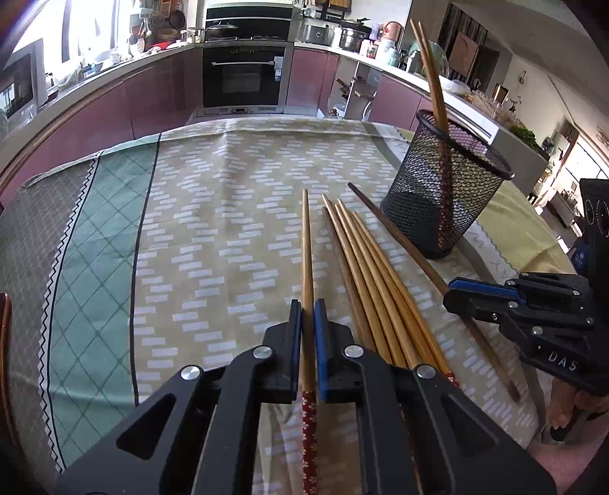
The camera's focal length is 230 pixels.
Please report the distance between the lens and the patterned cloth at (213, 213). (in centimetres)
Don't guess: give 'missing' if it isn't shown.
About 17.1 centimeters
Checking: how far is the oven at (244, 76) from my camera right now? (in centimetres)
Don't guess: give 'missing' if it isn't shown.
About 171.7 centimeters
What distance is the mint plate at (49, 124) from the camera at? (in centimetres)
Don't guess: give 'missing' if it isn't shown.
missing
